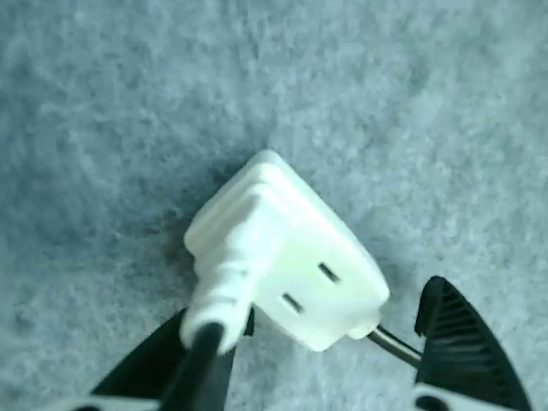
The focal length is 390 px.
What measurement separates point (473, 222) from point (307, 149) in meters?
0.062

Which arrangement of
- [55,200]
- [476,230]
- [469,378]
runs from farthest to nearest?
[476,230] > [55,200] > [469,378]

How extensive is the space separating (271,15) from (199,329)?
76 millimetres

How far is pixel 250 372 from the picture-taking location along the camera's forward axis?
129 mm

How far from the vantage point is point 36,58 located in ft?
0.299

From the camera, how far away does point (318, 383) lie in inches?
5.36

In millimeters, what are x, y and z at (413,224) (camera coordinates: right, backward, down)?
(41, -124, 6)

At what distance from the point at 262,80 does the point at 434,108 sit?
0.051m

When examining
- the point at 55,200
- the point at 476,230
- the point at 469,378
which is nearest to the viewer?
the point at 469,378

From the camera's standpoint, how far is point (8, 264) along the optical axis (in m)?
0.104

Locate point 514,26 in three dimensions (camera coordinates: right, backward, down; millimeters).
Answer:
(67, -112, -52)

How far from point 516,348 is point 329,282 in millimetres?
96

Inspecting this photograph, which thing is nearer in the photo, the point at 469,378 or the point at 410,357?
the point at 469,378

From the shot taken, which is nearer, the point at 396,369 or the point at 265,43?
the point at 265,43

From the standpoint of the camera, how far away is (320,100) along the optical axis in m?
0.106

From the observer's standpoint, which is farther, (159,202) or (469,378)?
(159,202)

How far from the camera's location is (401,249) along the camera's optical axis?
12.6cm

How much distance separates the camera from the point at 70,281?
10.9 cm

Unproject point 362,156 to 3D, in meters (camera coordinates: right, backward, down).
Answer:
(0.023, -0.113, -0.015)

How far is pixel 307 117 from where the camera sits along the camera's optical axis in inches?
4.21

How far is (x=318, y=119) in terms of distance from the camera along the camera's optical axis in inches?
4.24
